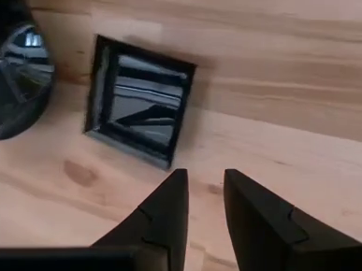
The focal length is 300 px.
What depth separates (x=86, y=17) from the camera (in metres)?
0.18

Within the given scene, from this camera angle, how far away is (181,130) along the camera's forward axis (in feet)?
0.59

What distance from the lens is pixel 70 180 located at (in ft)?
0.75

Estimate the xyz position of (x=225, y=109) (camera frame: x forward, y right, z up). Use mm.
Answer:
(166, 25, 14)

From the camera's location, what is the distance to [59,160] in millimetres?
227

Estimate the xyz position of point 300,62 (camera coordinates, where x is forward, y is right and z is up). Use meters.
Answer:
(0.145, 0.058, 0.035)

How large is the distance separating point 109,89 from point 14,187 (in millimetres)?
144

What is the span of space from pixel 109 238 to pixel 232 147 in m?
0.12

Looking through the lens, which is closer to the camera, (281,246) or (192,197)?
(281,246)

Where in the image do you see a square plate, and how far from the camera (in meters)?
(139, 100), 0.174 meters

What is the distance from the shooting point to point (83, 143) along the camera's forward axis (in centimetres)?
21.3

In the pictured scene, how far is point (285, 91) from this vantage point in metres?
0.15

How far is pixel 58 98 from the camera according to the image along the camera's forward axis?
0.21 m

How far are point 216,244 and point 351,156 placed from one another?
0.10 meters

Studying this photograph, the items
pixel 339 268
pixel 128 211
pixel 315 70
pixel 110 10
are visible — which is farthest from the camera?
pixel 128 211

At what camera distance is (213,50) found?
0.16 metres

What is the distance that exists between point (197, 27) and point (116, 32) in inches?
2.01

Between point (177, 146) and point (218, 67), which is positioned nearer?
point (218, 67)
